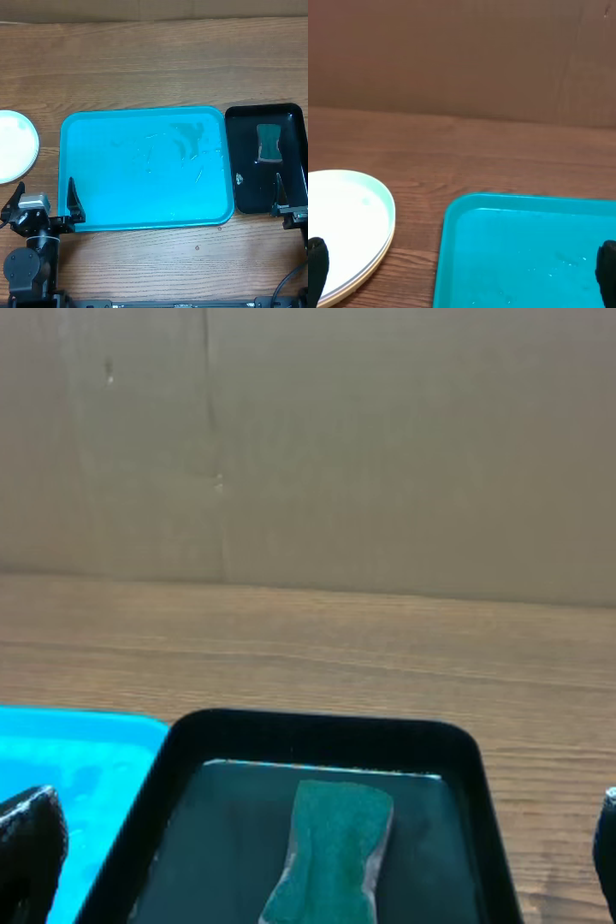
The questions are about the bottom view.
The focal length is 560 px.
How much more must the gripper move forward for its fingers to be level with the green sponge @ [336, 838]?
135 millimetres

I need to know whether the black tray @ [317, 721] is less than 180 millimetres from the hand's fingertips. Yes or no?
no

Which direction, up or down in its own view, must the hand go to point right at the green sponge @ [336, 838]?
down

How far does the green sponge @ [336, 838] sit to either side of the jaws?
right: 4 millimetres

